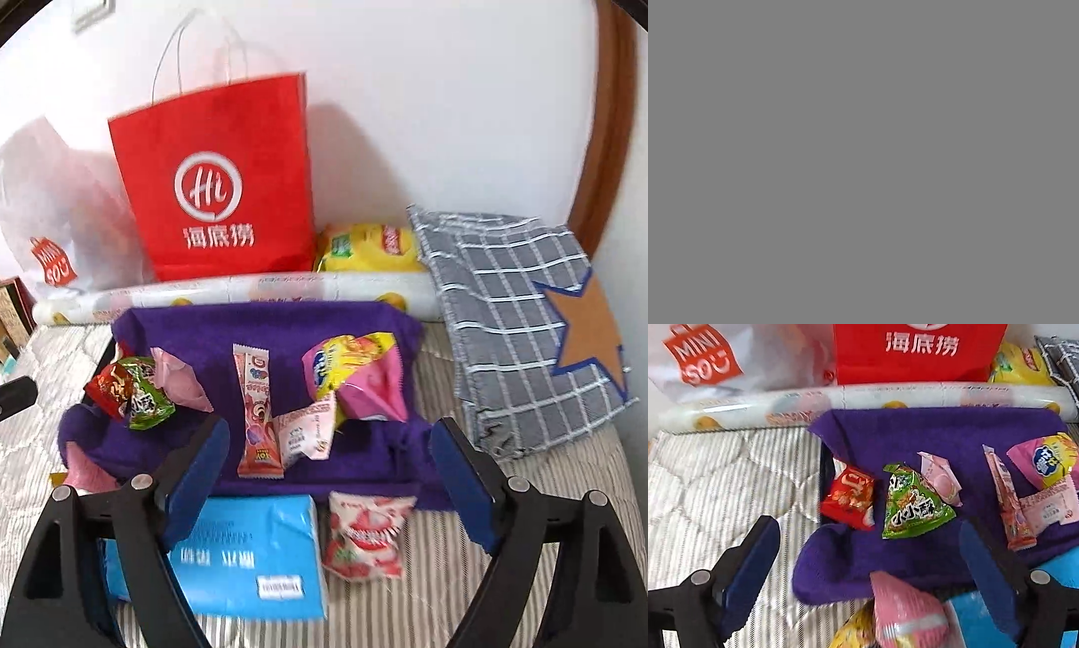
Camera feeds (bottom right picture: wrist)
Looking at the purple cloth-covered tray located at column 920, row 430 and the pink-yellow bag located at column 1053, row 464, the one further back is the purple cloth-covered tray.
The distance from the camera to the long pink stick packet located at column 1009, row 503 is 26 cm.
From the rolled sheet located at column 875, row 398 to the long pink stick packet located at column 1009, row 503 it is 20 cm.
The span of the green packet located at column 914, row 503 from edge to edge is 6 cm.
From the lens, the green packet located at column 914, row 503 is about 25 cm away.
A gripper closing on the red packet located at column 850, row 494 needs an opening of about 5 cm.
